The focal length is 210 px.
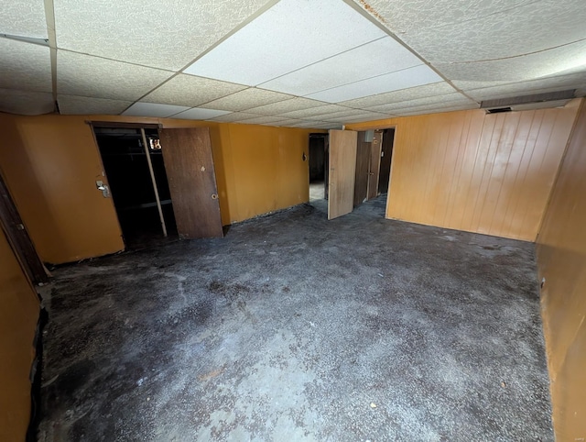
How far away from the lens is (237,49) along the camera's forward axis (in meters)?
1.24

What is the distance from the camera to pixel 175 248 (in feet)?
11.9

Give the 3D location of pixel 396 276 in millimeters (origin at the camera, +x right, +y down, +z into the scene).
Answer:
(1299, 699, 2637)

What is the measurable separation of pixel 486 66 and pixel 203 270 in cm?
352

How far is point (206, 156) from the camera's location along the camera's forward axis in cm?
361

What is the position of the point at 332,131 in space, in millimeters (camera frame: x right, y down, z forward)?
(821, -1840, 4309)

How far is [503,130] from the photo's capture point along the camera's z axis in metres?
3.34

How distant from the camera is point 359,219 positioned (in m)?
4.76

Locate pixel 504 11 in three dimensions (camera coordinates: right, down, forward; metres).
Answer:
(0.91, -0.91, 0.91)

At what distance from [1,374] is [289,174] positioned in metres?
5.13

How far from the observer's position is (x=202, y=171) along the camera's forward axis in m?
3.67

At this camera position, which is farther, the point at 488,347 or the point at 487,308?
the point at 487,308

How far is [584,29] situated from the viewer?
1049 mm

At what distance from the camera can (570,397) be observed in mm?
1104

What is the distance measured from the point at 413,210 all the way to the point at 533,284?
2.28 metres

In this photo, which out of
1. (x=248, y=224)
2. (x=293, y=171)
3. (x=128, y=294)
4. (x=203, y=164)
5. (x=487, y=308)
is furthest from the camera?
(x=293, y=171)

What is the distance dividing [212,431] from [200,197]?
3284mm

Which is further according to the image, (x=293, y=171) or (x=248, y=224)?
(x=293, y=171)

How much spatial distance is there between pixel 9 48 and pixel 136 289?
7.51 ft

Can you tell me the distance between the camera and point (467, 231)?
154 inches

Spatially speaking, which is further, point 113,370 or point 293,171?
point 293,171

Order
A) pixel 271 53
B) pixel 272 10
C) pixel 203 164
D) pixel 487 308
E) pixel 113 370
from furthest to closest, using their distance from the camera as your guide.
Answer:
pixel 203 164, pixel 487 308, pixel 113 370, pixel 271 53, pixel 272 10

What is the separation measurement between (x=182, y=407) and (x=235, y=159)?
4047 millimetres
